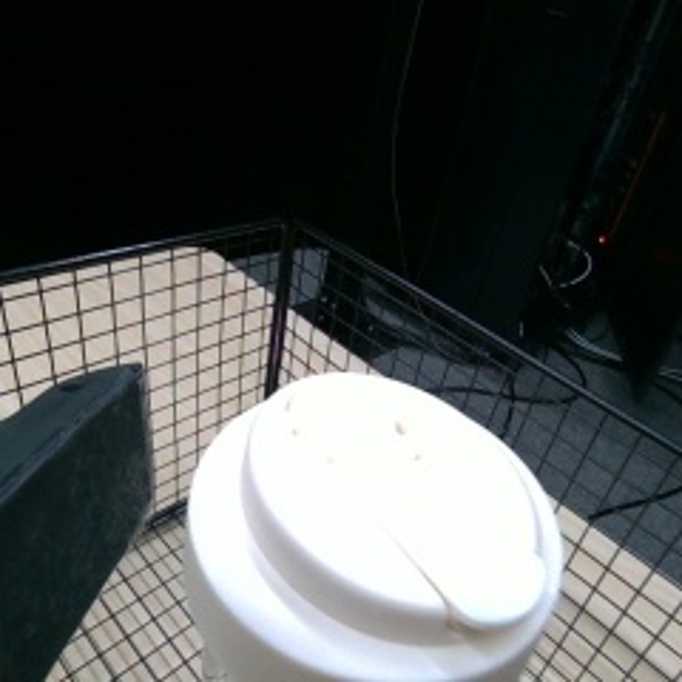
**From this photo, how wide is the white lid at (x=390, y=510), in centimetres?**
6.4 cm

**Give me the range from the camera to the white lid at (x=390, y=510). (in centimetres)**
12.9 cm

